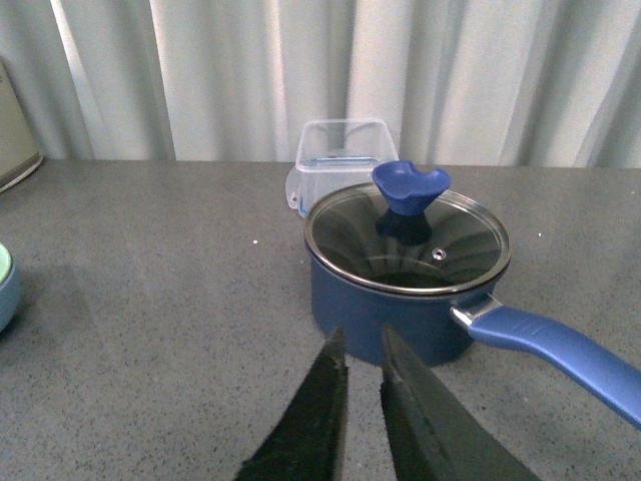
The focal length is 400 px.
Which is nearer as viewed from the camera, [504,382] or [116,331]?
[504,382]

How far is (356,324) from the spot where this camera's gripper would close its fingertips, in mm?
218

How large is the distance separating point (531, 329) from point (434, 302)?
0.208 ft

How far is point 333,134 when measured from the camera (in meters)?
0.697

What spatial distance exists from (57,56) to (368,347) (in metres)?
0.687

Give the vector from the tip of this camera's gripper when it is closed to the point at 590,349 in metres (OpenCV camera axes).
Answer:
(0.144, 0.036, 0.122)

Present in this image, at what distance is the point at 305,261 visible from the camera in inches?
18.16

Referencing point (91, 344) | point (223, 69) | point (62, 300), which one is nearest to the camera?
point (91, 344)

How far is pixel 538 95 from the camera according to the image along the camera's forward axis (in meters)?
0.657

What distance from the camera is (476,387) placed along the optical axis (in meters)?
0.316

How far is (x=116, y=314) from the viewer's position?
0.387 m

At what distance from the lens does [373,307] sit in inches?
11.58

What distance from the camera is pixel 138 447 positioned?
27.4 cm

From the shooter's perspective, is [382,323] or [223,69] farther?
[223,69]

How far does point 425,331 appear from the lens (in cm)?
29.8

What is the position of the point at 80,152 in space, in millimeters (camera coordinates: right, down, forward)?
(-450, -174, 741)

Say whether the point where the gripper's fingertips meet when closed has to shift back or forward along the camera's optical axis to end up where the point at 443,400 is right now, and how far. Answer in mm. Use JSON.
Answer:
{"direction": "back", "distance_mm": 28}

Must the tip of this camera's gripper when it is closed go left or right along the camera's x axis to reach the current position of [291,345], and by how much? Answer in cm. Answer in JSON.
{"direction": "left", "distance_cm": 3.4}

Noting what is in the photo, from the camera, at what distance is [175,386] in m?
0.316

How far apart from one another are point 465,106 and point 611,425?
510 millimetres

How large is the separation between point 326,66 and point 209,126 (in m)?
0.225

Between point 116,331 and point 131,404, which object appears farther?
point 116,331

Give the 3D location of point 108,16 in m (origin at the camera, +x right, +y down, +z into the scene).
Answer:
(-0.324, -0.350, 0.603)

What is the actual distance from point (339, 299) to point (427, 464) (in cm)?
24.4

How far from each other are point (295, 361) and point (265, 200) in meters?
0.306

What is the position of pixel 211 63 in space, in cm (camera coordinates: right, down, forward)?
(-17.7, -29.4, 64.2)

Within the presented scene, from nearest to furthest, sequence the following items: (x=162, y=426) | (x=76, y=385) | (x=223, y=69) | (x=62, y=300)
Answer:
(x=162, y=426)
(x=76, y=385)
(x=62, y=300)
(x=223, y=69)
